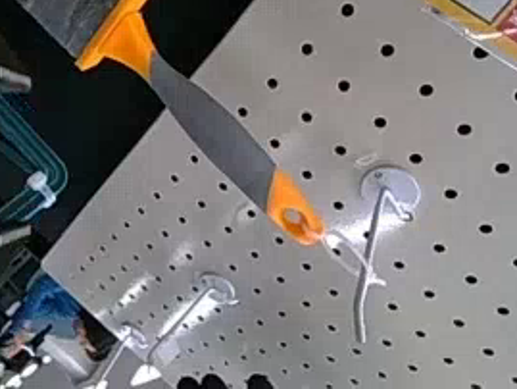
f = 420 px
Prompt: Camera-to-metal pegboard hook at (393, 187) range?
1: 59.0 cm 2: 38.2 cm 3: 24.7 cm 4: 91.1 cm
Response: 3

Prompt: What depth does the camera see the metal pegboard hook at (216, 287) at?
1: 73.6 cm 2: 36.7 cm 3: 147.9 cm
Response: 2

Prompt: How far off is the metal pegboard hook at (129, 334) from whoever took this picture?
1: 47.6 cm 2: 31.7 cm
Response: 1

